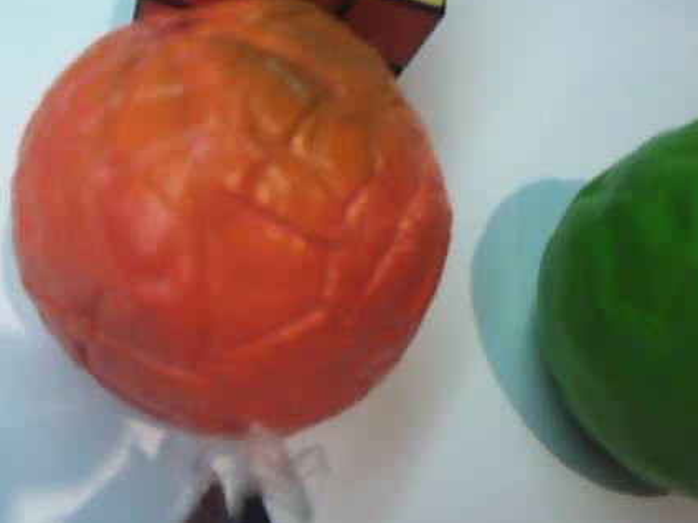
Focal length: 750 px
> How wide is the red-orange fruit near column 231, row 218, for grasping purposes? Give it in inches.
2.6 inches, roughly.
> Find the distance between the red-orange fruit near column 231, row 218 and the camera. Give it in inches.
3.8 inches or so.
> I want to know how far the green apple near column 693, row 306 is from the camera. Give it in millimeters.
Close to 131 millimeters.
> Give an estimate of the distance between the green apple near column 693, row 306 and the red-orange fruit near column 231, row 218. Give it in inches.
It comes to 3.4 inches.
